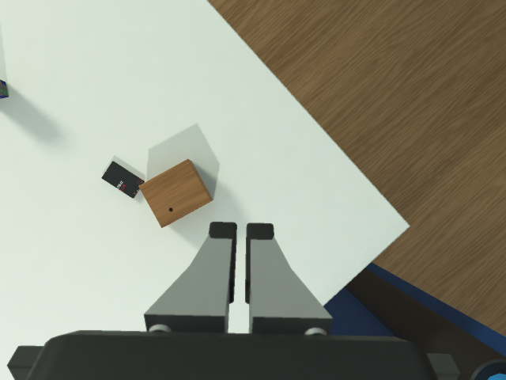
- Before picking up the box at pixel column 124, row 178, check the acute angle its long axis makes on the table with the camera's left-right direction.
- 33°.
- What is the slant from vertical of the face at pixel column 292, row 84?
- 90°.
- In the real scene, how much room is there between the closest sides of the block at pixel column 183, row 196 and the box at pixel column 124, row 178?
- 0.005 m.
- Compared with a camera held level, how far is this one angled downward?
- 89°.
